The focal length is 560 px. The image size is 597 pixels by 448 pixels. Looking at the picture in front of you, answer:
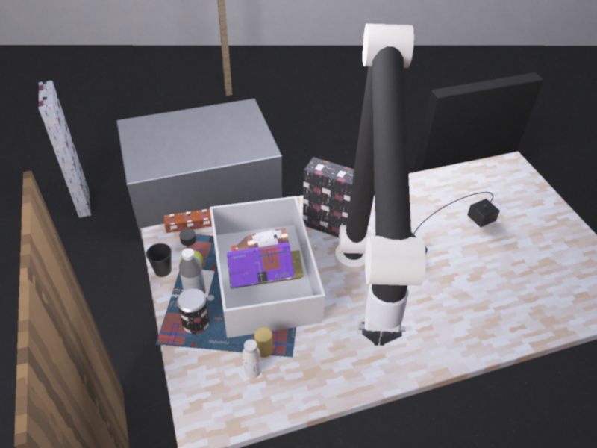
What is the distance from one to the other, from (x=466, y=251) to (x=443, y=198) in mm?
235

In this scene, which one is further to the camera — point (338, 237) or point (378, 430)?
point (378, 430)

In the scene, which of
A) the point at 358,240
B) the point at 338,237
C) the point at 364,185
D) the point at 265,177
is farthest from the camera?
the point at 265,177

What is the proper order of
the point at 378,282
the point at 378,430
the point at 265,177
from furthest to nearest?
the point at 265,177, the point at 378,430, the point at 378,282

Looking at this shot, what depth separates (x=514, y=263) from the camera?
1.68m

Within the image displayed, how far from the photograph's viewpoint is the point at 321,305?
4.785 ft

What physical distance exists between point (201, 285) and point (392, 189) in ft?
2.52

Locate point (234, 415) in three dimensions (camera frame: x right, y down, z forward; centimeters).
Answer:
(-15.2, 45.6, 132.9)

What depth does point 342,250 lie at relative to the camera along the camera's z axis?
62.58 inches

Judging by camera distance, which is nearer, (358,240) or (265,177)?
(358,240)

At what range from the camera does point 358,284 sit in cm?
161.3

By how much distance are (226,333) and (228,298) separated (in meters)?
0.11

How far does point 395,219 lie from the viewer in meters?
0.92

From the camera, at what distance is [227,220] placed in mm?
1696

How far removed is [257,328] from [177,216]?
47.9 cm

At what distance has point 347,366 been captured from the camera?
1.43 metres

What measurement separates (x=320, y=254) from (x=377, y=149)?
74.5 cm

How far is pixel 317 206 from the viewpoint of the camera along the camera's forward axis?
5.526 ft

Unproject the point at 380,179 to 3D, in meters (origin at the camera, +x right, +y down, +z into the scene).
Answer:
(0.140, -0.076, 0.955)

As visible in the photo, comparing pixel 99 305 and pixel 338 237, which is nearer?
pixel 338 237

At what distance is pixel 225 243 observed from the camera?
1.71 meters

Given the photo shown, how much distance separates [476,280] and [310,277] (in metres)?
0.49

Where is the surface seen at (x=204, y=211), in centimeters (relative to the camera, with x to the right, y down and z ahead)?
(-29.7, -3.9, 175.4)
